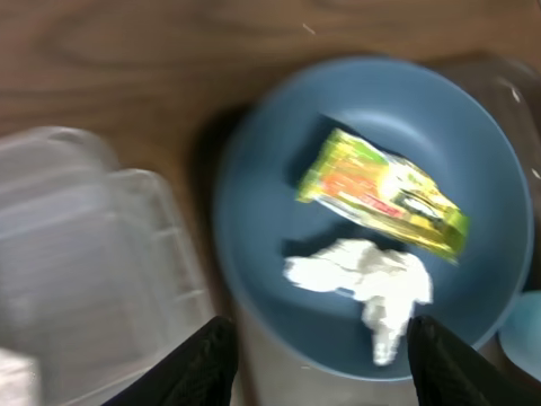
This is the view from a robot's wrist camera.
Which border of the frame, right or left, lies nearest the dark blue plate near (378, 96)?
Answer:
Right
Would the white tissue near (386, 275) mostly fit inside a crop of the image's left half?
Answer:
No
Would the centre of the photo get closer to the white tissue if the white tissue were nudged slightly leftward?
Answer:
Yes
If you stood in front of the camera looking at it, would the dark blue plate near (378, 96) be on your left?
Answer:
Yes
